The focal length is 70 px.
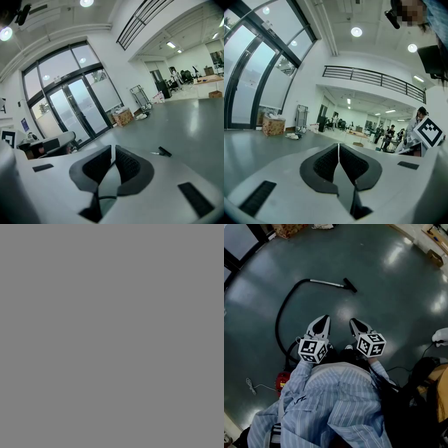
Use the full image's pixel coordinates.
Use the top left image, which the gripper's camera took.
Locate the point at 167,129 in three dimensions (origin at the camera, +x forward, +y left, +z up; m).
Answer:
(1.084, -1.126, -0.348)

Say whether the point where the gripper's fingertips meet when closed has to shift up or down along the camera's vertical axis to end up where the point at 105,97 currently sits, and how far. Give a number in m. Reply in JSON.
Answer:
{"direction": "up", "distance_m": 0.635}

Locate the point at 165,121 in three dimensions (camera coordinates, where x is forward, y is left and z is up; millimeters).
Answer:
(1307, -1277, -230)

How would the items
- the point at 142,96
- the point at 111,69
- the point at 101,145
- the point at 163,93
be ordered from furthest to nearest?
the point at 163,93, the point at 142,96, the point at 111,69, the point at 101,145

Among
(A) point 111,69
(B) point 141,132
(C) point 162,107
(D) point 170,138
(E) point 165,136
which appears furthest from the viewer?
(A) point 111,69

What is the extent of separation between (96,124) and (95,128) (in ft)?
0.460

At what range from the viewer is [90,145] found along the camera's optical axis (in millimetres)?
2153

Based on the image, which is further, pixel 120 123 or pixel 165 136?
pixel 120 123

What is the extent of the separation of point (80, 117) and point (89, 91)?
1.035 meters

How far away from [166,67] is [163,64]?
1.537 ft

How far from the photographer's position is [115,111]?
8.864 feet

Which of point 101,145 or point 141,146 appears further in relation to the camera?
point 101,145

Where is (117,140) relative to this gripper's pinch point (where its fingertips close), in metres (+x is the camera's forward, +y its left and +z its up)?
(1.574, -0.159, -0.711)

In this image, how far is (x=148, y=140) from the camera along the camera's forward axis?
1.140m

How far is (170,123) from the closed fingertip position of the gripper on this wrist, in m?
1.688

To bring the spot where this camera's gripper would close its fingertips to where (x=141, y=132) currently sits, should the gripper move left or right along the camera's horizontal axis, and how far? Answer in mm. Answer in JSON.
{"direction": "right", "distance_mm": 724}

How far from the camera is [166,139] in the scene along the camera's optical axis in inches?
35.58

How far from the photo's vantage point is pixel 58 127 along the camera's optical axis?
2.035 m

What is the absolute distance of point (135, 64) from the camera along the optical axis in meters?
2.875

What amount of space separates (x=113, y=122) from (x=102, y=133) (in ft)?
2.132

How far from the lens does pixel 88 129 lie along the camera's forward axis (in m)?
2.367

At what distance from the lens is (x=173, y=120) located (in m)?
1.163

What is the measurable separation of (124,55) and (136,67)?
83.7cm

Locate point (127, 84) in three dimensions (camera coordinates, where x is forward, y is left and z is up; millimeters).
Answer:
(2666, -655, 1168)

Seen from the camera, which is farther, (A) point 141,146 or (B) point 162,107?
(B) point 162,107

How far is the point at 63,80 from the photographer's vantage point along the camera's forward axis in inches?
78.78

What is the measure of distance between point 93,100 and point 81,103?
0.465 m
